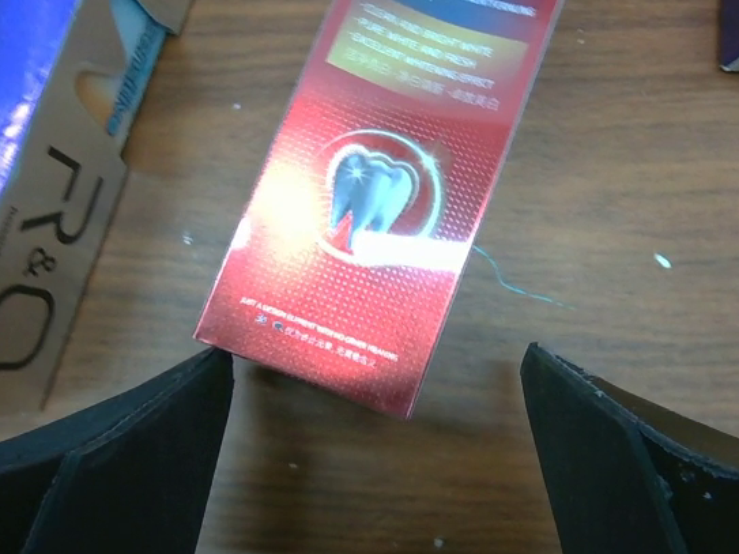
For the fingers to line up with the purple carton at <48, 49>, the hand should shift 8.0 cm left.
In the pointing direction, the distance still to close between the jaws and the purple carton at <48, 49> is 4.8 cm.
Measured at the fingertips, my distance to the red toothpaste carton at <335, 287> is 3.0 cm.
